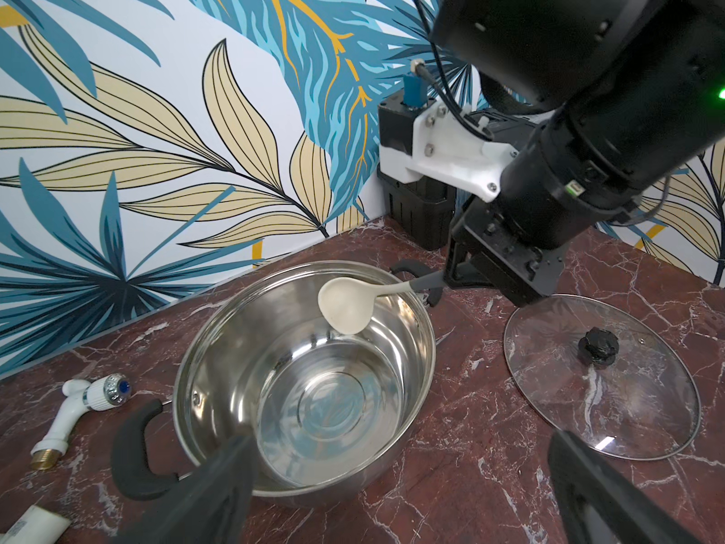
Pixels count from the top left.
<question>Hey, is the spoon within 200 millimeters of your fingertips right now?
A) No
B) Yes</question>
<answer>A</answer>
